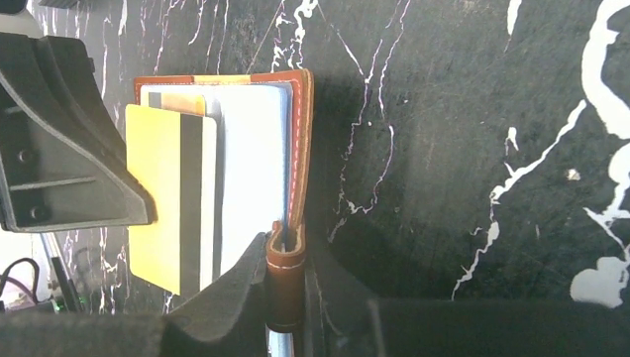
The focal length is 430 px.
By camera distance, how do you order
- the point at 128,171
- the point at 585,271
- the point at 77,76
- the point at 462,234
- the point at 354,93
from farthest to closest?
the point at 77,76 > the point at 128,171 > the point at 354,93 > the point at 462,234 > the point at 585,271

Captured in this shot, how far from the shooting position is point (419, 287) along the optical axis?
0.12 meters

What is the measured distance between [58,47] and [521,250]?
0.24m

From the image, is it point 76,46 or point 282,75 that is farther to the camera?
point 76,46

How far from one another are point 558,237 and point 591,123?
0.02 meters

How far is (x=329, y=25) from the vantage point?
139 millimetres

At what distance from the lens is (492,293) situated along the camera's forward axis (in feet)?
0.34

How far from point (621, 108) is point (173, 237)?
0.16 m

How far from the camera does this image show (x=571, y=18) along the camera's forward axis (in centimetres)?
8.8

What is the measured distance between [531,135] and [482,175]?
14mm

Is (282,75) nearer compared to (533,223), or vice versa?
(533,223)

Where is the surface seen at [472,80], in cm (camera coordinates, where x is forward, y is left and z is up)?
(10.4, -3.7, 2.3)

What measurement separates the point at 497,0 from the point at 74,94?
205 mm

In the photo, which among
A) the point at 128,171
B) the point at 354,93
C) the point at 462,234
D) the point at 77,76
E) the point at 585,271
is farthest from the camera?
the point at 77,76

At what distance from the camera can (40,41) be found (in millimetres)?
218

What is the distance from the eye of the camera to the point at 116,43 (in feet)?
0.99

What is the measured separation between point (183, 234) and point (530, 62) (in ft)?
0.48

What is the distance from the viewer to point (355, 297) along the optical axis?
0.09 metres

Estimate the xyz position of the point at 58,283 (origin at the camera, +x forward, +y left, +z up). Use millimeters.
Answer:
(561, 348, -142)

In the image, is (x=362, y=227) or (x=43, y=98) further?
(x=43, y=98)

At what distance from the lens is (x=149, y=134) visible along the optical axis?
0.608 feet

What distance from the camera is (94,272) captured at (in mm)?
415

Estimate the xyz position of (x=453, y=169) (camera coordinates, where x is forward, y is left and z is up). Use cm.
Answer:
(11.0, -3.5, 0.2)
